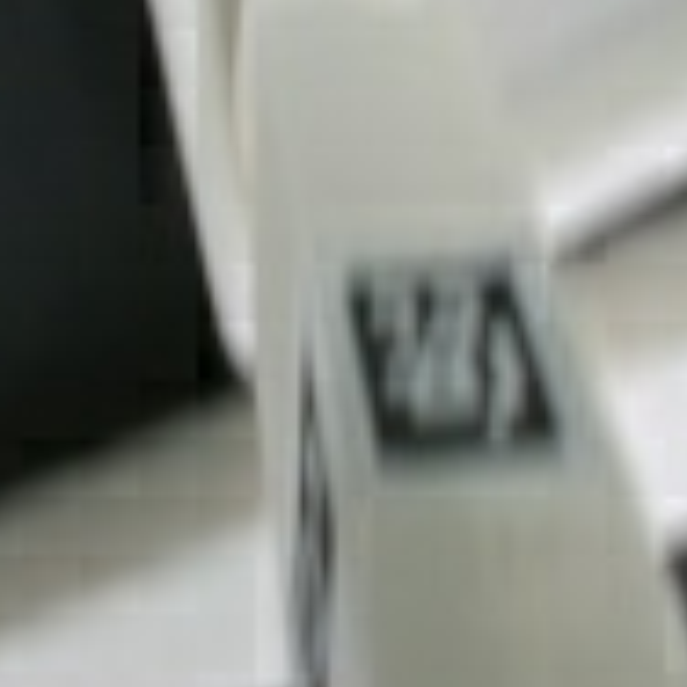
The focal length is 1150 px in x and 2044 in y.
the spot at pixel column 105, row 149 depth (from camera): 8.6 inches.
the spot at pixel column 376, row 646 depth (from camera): 3.9 inches.
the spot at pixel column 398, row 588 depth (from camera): 4.0 inches.
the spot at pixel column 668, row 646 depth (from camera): 3.9 inches.
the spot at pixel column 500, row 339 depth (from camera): 4.8 inches.
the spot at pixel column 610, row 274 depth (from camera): 8.6 inches.
